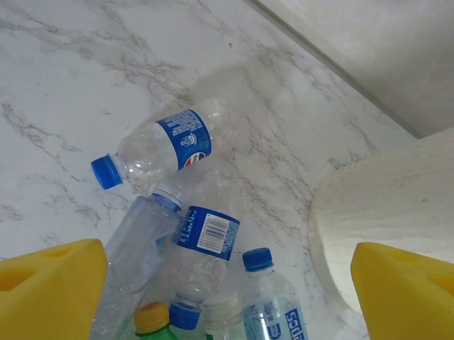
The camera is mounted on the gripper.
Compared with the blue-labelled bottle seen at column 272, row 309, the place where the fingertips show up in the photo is higher.
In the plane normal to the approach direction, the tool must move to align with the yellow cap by 2.6 inches to the left and 6.2 inches down.
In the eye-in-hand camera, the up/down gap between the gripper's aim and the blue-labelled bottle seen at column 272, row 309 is 7.5 inches down.
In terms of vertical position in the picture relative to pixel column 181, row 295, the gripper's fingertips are further up.
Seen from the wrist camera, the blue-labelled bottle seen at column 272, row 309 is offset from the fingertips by 1.7 inches to the right.
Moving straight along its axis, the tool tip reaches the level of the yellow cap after 3.0 inches.
